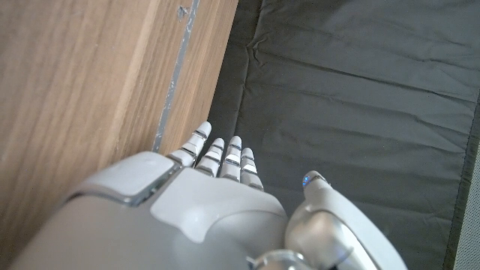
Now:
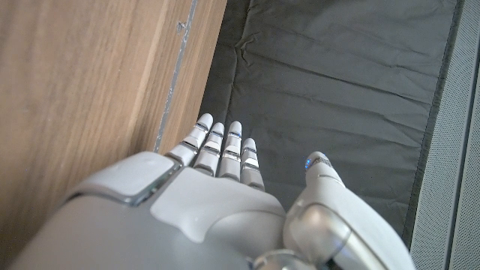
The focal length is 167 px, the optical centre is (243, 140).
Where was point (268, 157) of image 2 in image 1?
[282, 161]
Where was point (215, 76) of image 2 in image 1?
[226, 76]
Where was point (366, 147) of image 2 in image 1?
[396, 152]
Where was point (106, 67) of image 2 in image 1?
[75, 36]
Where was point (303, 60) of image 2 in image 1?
[320, 57]
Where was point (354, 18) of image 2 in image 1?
[378, 9]
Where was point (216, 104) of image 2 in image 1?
[227, 106]
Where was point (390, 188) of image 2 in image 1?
[427, 201]
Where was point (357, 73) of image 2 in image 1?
[383, 70]
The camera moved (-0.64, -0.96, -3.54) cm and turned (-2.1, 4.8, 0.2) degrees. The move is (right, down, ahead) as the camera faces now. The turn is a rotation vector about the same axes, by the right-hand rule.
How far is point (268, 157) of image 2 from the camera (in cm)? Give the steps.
In image 1: (282, 161)
Lens distortion: small
Without the rotation = (282, 161) rotated by (2.1, -4.8, -0.2) degrees = (267, 154)
Disparity in y = 154 − 157 = -3 px, too small to triangulate
Depth ≈ 57.3 cm
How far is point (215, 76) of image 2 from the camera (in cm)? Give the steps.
In image 1: (226, 76)
Lens distortion: small, but non-square pixels can throw off triangulation
Depth ≈ 55.8 cm
